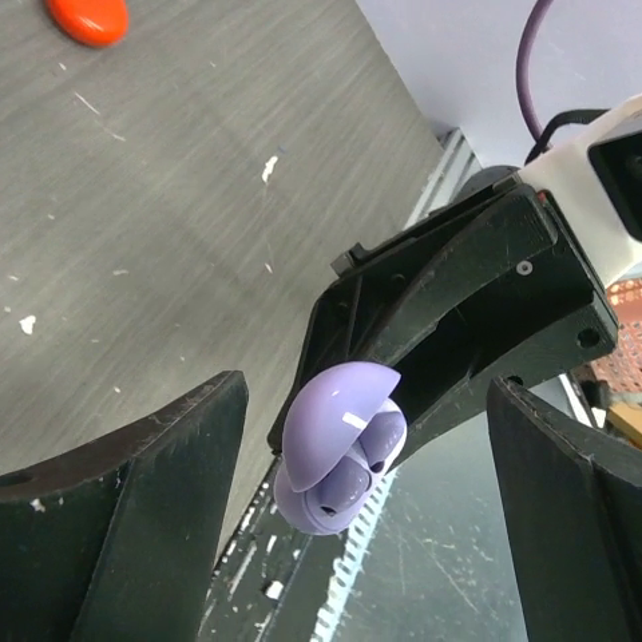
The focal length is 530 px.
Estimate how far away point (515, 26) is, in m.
0.592
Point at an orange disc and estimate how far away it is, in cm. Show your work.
Position in the image: (96, 23)
Edge pixels: (58, 23), (127, 23)
Size in the image = 127 - 58 = 69 px
True size ≈ 4.3 cm
Distance = focal length · true size / size in the image = 530 · 4.3 / 69 = 33.0 cm
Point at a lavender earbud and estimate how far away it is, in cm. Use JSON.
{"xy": [347, 428], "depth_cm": 13.8}
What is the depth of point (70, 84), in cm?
33.7
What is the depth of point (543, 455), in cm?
10.2
